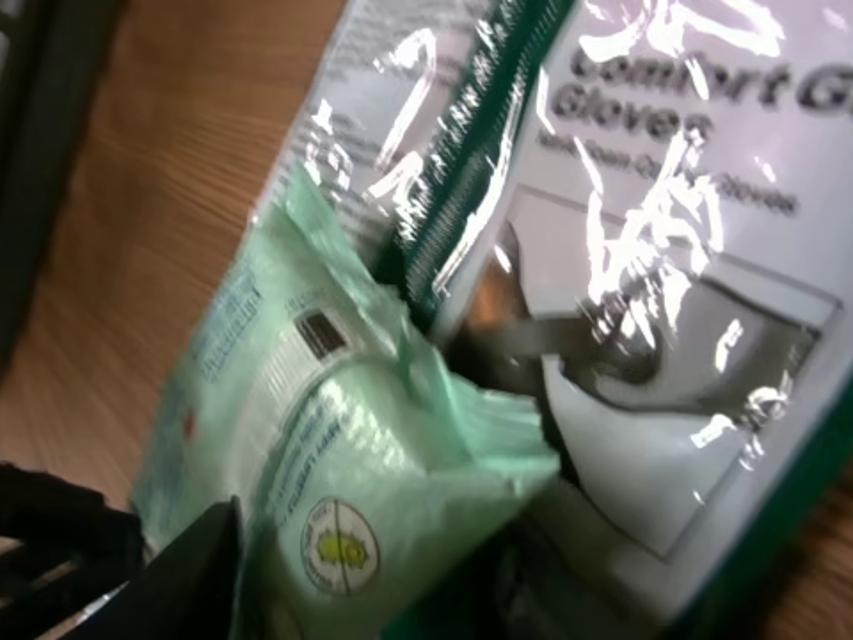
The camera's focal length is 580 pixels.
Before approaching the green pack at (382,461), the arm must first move 0 cm right and 2 cm up.
